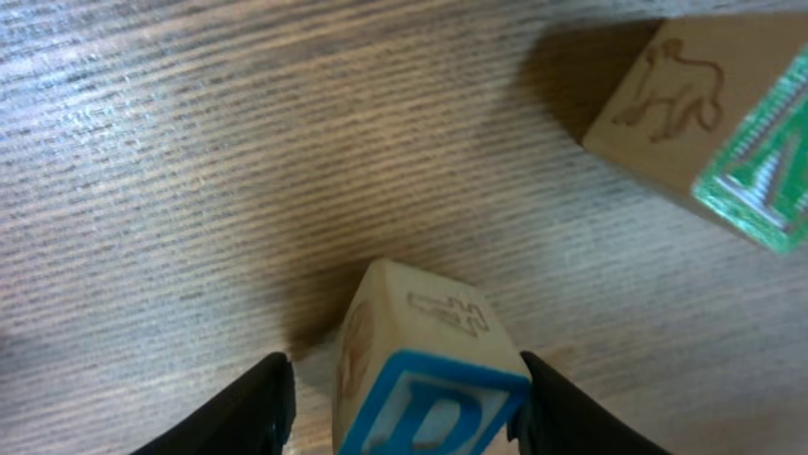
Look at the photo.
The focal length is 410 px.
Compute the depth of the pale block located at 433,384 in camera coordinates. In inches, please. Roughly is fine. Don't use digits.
three inches
